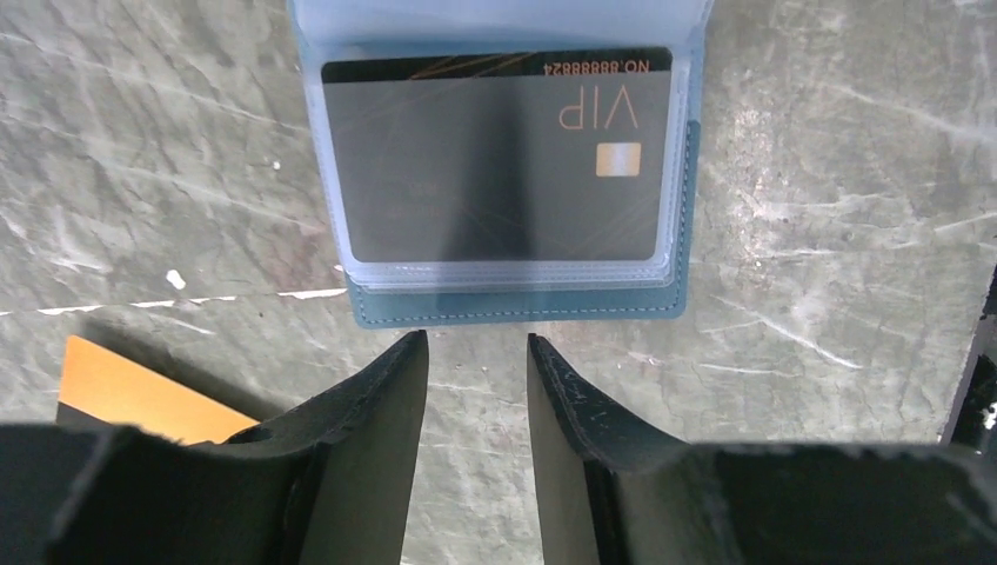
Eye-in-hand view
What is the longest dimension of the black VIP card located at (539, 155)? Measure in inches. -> 3.3 inches.
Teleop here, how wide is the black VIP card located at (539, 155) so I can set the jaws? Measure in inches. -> 2.1 inches.
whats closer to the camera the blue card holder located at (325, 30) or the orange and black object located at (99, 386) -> The blue card holder.
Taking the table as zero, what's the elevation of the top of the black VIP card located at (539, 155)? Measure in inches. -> 0.6 inches.
